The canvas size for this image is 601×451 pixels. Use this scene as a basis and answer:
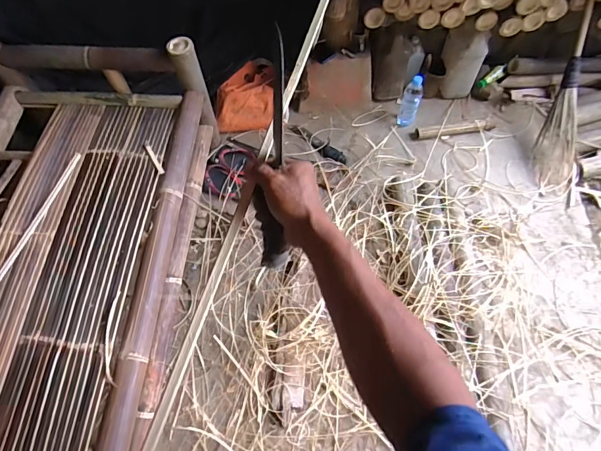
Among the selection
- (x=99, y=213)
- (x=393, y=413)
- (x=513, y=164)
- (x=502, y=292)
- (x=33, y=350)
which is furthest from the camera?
(x=513, y=164)

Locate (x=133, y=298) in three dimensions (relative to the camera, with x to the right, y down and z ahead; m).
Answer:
(-0.420, 0.183, 1.022)

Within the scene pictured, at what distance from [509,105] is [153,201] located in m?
1.35

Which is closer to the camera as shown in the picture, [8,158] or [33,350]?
[33,350]

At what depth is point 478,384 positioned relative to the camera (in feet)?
3.65

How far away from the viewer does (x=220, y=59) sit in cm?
151.2

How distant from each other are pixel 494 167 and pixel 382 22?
65.4cm

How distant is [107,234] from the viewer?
107.9 centimetres

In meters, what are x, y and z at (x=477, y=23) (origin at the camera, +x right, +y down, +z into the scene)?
(0.568, -0.646, 1.304)

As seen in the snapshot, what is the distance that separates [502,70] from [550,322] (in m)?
0.91

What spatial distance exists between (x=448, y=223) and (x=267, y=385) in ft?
2.47

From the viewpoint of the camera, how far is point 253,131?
4.938ft

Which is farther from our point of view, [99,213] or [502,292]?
[502,292]

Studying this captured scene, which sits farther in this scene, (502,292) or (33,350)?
(502,292)

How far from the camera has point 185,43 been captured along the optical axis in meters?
1.15

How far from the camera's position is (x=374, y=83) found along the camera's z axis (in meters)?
1.47

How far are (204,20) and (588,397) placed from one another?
171.1 centimetres

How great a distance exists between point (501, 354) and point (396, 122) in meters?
0.87

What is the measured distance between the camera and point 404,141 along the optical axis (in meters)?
1.52

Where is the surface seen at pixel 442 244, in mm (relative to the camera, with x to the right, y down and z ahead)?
(440, 60, 1257)

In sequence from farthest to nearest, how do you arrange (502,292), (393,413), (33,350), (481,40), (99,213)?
(481,40) > (502,292) > (99,213) > (33,350) > (393,413)

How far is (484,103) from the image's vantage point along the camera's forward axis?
1.58 meters

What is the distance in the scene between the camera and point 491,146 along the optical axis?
152.0 cm
